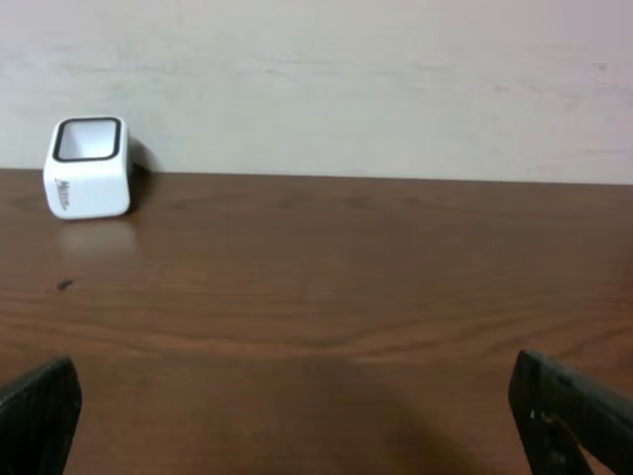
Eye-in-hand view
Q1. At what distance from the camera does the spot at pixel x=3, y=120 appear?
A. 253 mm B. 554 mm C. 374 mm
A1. B.

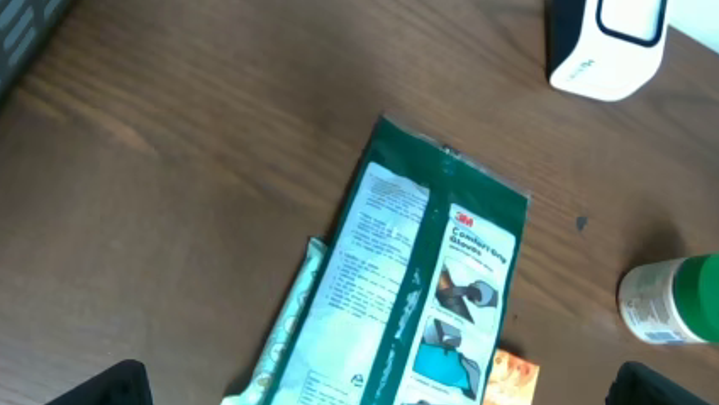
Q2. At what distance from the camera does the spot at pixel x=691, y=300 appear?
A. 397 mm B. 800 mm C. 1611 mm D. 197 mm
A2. A.

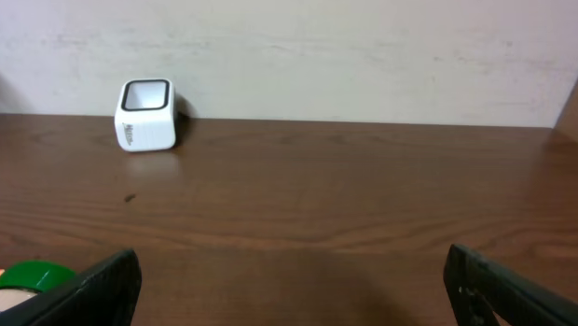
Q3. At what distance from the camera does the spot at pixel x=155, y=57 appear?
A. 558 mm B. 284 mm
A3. A.

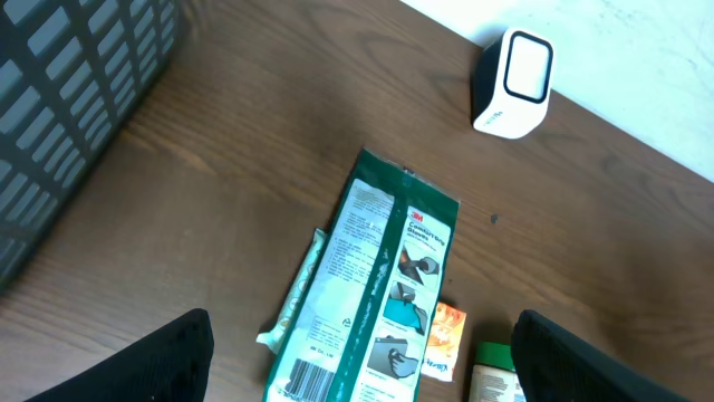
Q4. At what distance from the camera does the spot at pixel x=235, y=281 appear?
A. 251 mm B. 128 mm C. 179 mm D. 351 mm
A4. D.

